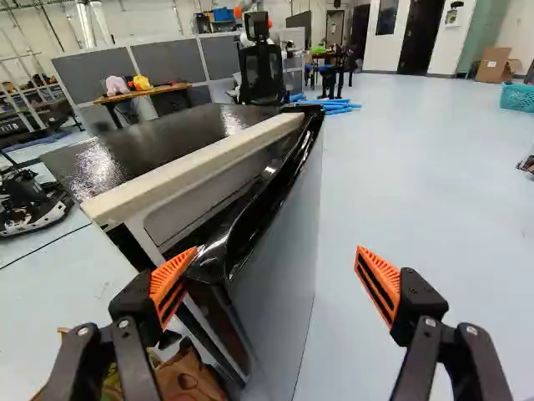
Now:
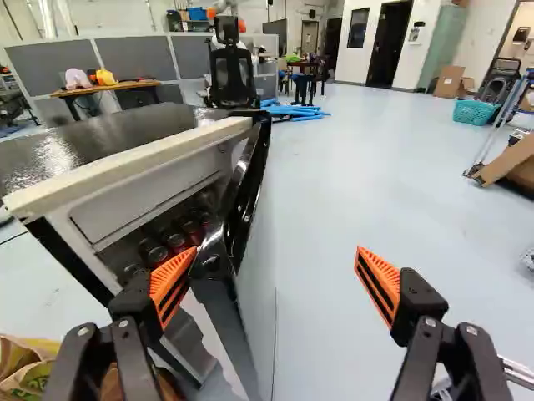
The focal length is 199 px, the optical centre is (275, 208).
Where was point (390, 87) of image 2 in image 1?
[426, 73]
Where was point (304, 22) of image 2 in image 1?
[328, 13]
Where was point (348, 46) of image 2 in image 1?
[377, 33]
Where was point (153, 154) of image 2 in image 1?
[218, 156]
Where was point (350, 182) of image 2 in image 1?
[387, 178]
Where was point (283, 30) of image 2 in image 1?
[307, 22]
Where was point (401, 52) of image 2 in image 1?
[437, 35]
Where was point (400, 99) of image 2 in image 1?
[438, 86]
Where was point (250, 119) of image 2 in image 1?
[303, 114]
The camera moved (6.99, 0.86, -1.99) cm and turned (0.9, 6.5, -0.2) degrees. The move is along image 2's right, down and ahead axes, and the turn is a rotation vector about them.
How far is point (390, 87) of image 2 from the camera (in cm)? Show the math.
Match in image 1: (426, 73)
Lens distortion: small
With the camera's turn undone = (426, 73) rotated by (-0.9, -6.5, 0.2) degrees = (392, 88)
Disparity in x = 392 - 390 = 2 px, too small to triangulate
Estimated depth ≈ 583.4 cm
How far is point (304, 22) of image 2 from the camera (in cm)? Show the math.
Match in image 1: (328, 13)
Lens distortion: small
With the camera's turn undone = (328, 13) rotated by (-0.9, -6.5, 0.2) degrees = (304, 24)
Disparity in y = 24 - 22 = 2 px, too small to triangulate
Estimated depth ≈ 774.5 cm
